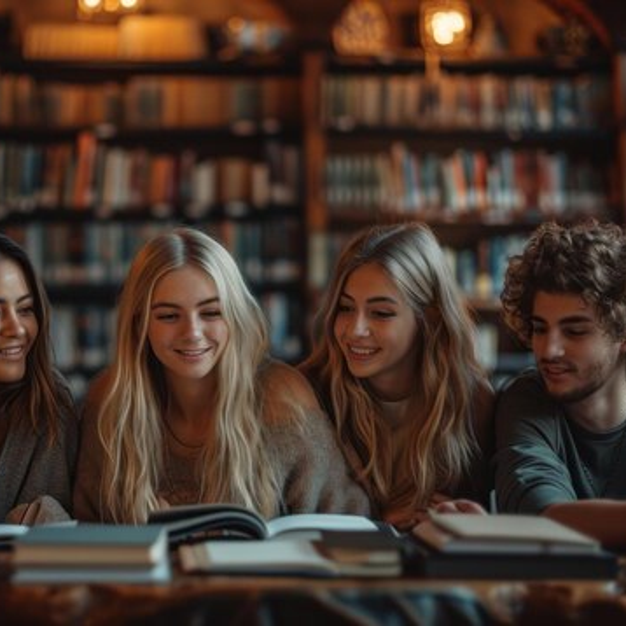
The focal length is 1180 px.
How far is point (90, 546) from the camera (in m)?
1.458
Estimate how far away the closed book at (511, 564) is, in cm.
146.4
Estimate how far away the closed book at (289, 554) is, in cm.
150.5
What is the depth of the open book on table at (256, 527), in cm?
173.7
